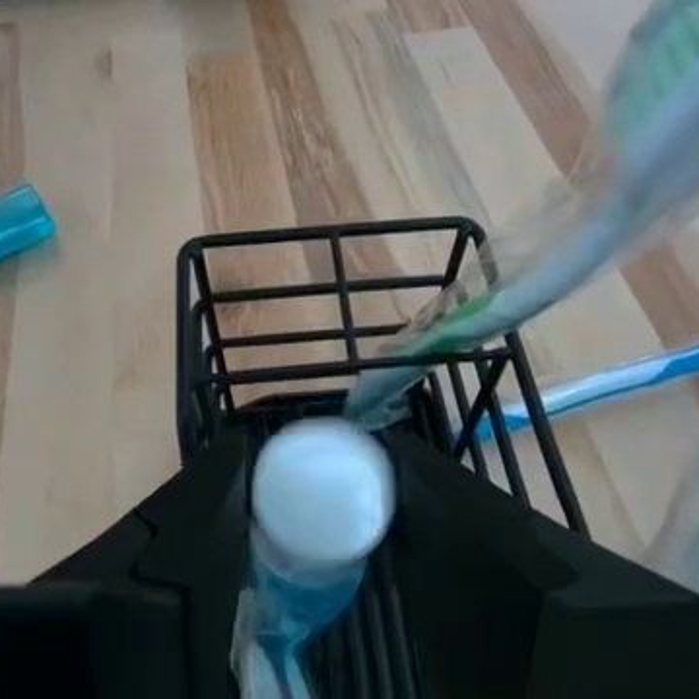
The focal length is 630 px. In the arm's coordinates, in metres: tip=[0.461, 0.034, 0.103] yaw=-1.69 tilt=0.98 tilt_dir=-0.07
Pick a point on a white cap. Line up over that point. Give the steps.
White cap: at (313, 484)
Spot straight below the gripper: (317, 458)
Offset right in the image ≈ -0.002 m
Offset up in the image ≈ -0.010 m
Image right, in the arm's axes = (cos(yaw), sin(yaw)) = (cos(-1.69), sin(-1.69)) = (-0.119, -0.993)
Image up, in the arm's axes = (-sin(yaw), cos(yaw)) = (0.993, -0.119)
Move = offset right · image right + offset up · image up = -0.002 · (-0.119, -0.993) + (-0.010) · (0.993, -0.119) = (-0.010, 0.003) m
Target = tip + move = (0.461, 0.034) + (-0.010, 0.003) = (0.451, 0.037) m
Distance to move = √((-0.010)² + 0.003²) = 0.010 m
Lined up to begin with (within 0.02 m)? 0.010 < 0.02, so yes
